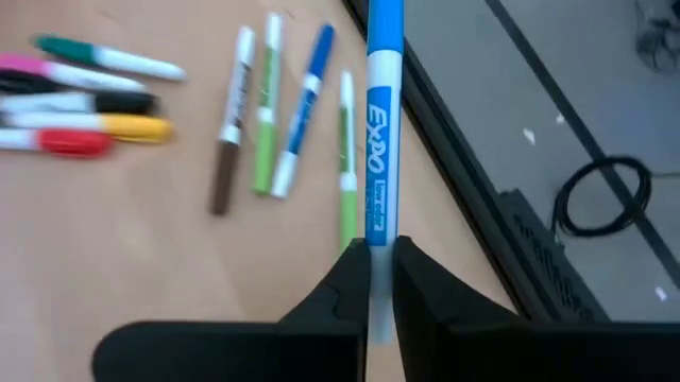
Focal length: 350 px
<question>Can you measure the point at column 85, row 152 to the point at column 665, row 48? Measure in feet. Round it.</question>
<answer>About 8 ft.</answer>
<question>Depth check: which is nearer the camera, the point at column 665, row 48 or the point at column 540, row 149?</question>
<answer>The point at column 540, row 149.</answer>
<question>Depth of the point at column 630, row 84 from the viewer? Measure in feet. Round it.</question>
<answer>About 5 ft.</answer>
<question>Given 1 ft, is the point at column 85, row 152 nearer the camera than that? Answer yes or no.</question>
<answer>Yes.</answer>
